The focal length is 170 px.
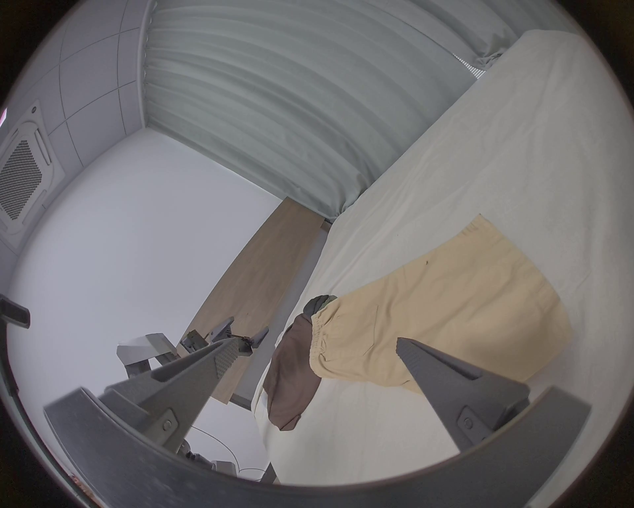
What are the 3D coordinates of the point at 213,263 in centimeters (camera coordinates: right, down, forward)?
(-67.0, 5.3, 101.7)

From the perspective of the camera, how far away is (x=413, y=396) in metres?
0.183

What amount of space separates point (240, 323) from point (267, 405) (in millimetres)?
556

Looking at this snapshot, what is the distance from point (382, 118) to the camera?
769 millimetres

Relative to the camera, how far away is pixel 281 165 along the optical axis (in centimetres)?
123.6

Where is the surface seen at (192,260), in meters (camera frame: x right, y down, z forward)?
(-0.805, 0.038, 0.966)

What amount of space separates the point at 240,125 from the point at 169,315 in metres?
1.372

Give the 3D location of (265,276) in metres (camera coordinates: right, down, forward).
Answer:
(-0.328, 0.143, 1.079)

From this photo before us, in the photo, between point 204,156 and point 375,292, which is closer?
point 375,292

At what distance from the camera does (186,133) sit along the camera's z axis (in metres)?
1.150

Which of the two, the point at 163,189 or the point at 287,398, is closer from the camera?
the point at 287,398

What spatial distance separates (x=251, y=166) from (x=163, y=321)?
130.4cm

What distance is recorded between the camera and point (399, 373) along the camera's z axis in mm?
207

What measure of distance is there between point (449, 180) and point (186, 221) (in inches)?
57.70

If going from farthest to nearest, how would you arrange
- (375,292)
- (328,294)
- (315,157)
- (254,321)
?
1. (315,157)
2. (254,321)
3. (328,294)
4. (375,292)

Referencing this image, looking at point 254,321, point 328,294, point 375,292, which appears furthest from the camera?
point 254,321

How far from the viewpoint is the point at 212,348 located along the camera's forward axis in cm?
7.1

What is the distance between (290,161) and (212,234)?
784mm

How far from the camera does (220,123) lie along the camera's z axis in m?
1.032

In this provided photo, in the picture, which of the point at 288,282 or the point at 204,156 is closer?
the point at 288,282

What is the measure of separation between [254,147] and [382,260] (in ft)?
4.210

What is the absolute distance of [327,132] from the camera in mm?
956

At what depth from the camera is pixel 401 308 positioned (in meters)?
0.295
